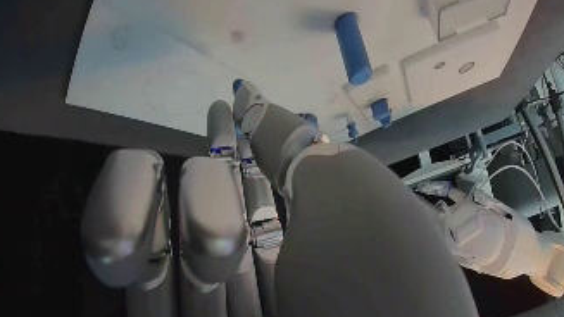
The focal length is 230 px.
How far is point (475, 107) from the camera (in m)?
0.42
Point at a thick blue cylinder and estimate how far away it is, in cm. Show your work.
Location: (354, 52)
Endpoints: (343, 14), (362, 84)
Size in pixels = sqrt((362 - 343)^2 + (84 - 14)^2) = 73 px
Physical size: about 4.3 cm
Depth = focal length * physical size / size in pixels = 230 * 4.3 / 73 = 13.5 cm
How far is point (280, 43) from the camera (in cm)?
16.6
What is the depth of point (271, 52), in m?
0.17
